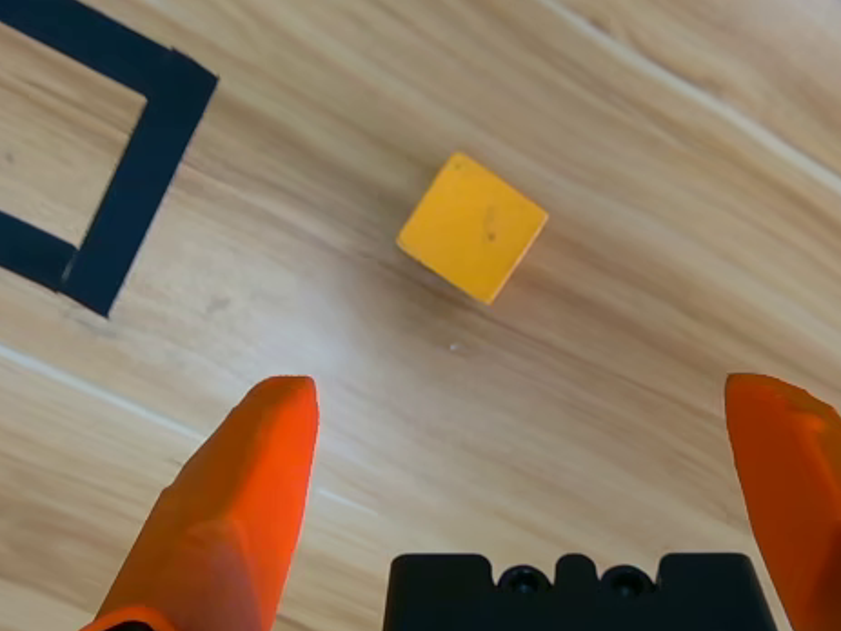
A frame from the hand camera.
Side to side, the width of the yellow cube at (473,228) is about 4.1 cm.
